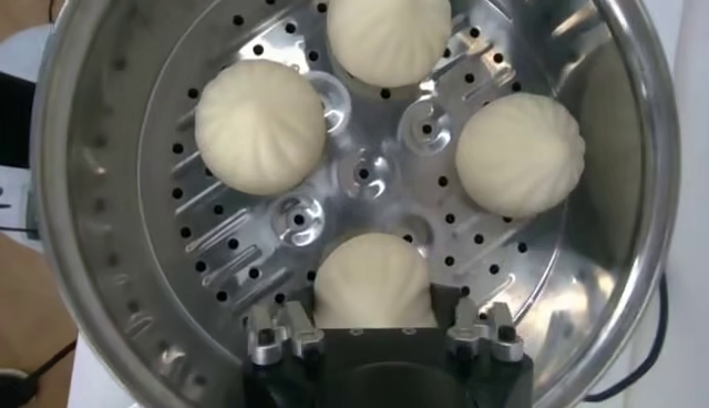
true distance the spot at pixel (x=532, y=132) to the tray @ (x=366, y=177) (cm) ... 10.1
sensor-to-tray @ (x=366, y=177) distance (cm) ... 23.8
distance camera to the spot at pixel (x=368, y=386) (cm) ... 12.8
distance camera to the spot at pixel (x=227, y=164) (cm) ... 19.6
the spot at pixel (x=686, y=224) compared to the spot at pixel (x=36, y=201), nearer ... spot at pixel (x=36, y=201)
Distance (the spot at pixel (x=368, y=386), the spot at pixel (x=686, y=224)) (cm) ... 42.8
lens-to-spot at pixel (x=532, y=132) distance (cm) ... 20.4
